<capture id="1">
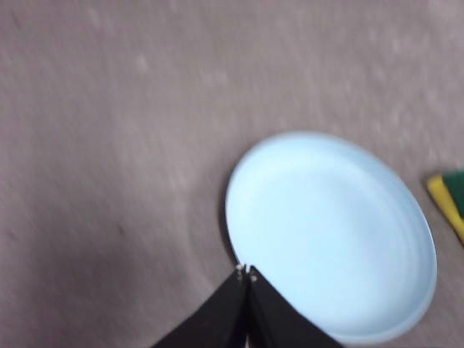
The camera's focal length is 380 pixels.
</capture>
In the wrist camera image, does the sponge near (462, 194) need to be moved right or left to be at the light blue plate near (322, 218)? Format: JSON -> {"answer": "left"}
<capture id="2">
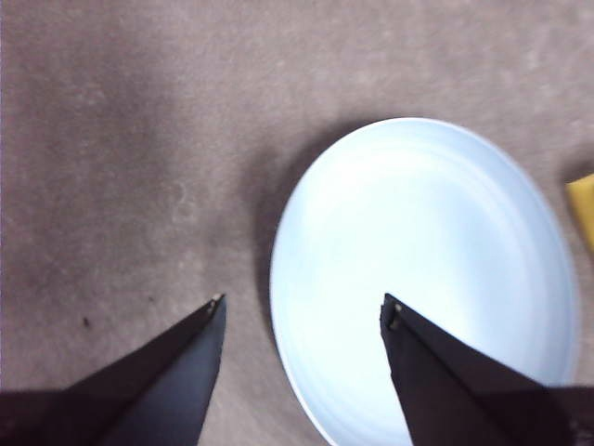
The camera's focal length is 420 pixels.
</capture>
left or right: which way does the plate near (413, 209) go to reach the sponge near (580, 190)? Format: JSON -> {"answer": "right"}
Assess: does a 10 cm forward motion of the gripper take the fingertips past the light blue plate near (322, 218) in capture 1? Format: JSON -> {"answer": false}
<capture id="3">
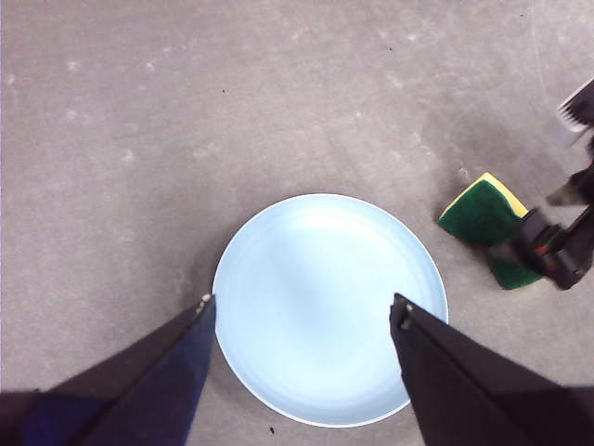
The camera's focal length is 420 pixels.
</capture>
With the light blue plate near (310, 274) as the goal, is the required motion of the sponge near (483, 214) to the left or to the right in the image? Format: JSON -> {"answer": "left"}
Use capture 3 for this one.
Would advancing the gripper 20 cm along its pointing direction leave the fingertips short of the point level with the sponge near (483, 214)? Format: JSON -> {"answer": true}
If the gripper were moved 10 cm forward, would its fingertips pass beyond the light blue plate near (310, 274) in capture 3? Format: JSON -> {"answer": false}
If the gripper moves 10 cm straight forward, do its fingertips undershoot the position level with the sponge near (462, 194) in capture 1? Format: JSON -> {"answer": true}
